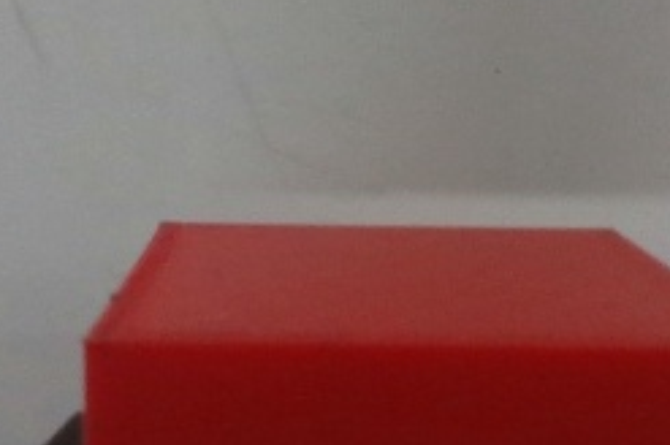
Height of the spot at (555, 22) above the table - 0.000 meters
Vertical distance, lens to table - 0.184 meters
